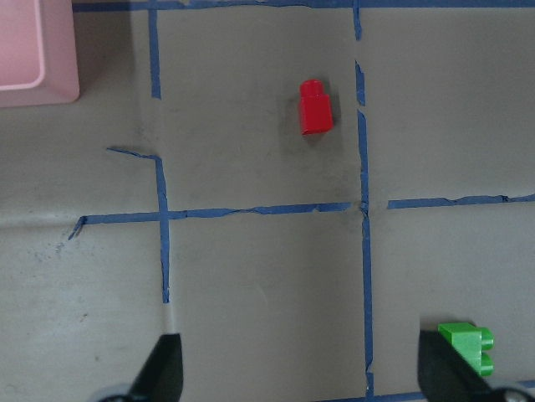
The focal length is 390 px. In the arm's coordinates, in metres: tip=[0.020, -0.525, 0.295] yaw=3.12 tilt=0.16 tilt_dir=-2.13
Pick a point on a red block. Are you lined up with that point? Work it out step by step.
Red block: at (314, 105)
Spot straight below the gripper: (259, 257)
Offset right in the picture ≈ 0.062 m
Offset up in the picture ≈ 0.169 m
Picture right, in the arm's axes = (cos(yaw), sin(yaw)) = (cos(3.12), sin(3.12)) = (-1.000, 0.022)
Picture up, in the arm's axes = (-sin(yaw), cos(yaw)) = (-0.022, -1.000)
Move = offset right * picture right + offset up * picture up = 0.062 * (-1.000, 0.022) + 0.169 * (-0.022, -1.000) = (-0.066, -0.168) m
Target = tip + move = (0.020, -0.525) + (-0.066, -0.168) = (-0.046, -0.693) m
Length of the move = sqrt((-0.066)^2 + (-0.168)^2) = 0.180 m
Lined up (within 0.02 m)? 0.180 >= 0.02, so no
